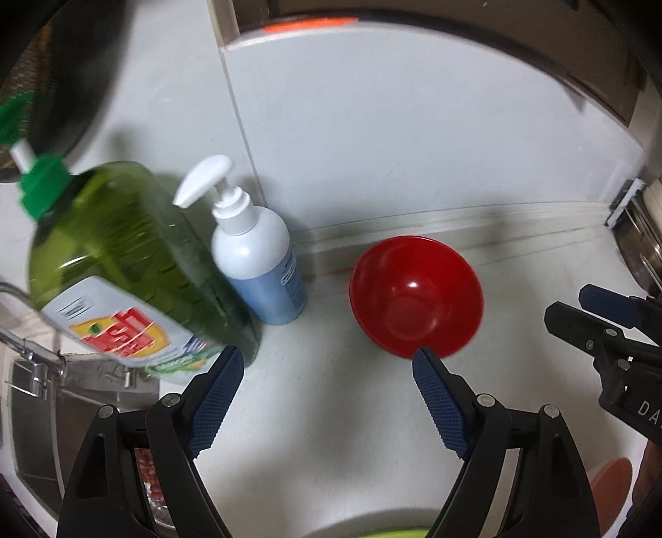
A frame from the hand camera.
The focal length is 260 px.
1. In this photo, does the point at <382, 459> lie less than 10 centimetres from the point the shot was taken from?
No.
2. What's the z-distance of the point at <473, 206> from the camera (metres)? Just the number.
0.255
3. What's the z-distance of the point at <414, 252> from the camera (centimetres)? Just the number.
23.5
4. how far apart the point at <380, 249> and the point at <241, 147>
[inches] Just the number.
5.8
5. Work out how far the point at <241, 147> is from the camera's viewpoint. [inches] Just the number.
6.3
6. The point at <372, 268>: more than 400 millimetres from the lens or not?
No.
